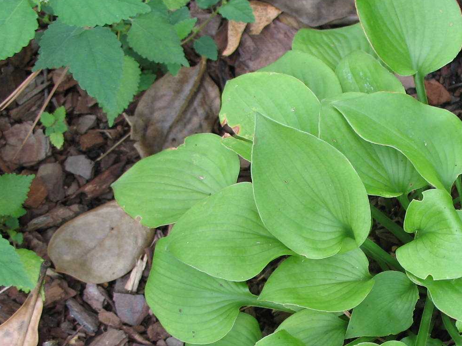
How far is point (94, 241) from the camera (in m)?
0.693
